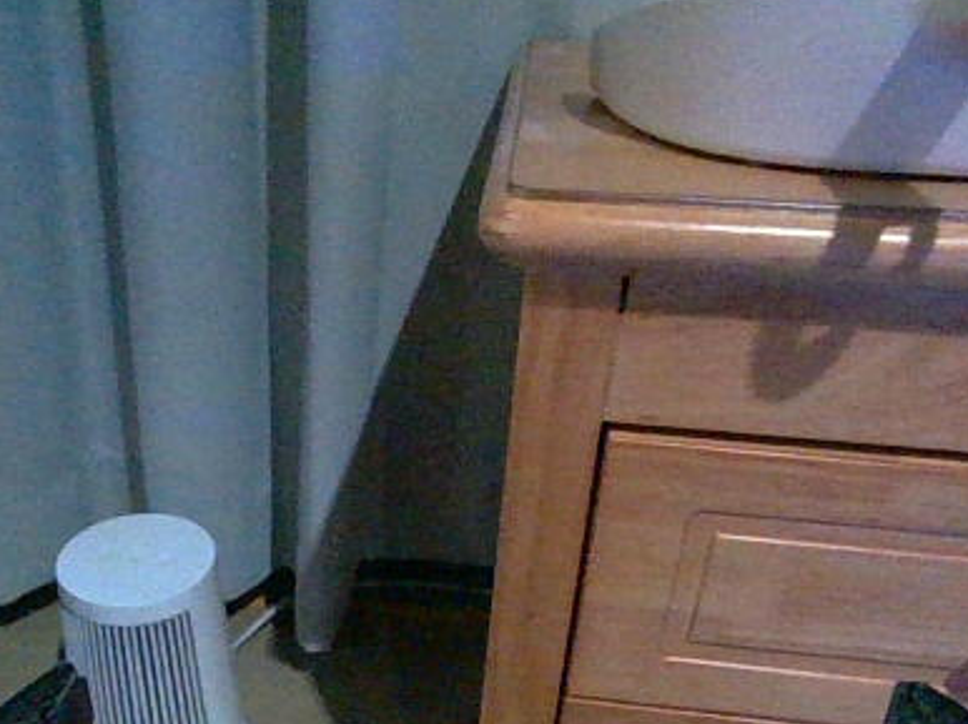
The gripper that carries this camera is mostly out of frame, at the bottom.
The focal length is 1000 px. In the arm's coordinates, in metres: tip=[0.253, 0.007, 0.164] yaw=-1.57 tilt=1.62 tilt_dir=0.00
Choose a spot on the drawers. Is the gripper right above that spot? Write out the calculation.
Drawers: at (851, 615)
Where the gripper would land: below the image
Error right in the image: about 0.188 m
Error up in the image: about 0.268 m
Image right, in the arm's axes = (cos(yaw), sin(yaw)) = (cos(-1.57), sin(-1.57)) = (0.001, -1.000)
Image up, in the arm's axes = (-sin(yaw), cos(yaw)) = (1.000, 0.001)
Move = error right * image right + error up * image up = 0.188 * (0.001, -1.000) + 0.268 * (1.000, 0.001) = (0.268, -0.188) m
New position = tip + move = (0.253, 0.007) + (0.268, -0.188) = (0.521, -0.181) m
Distance to move = sqrt(0.268^2 + (-0.188)^2) = 0.327 m
Lined up (within 0.02 m)? 0.327 >= 0.02, so no
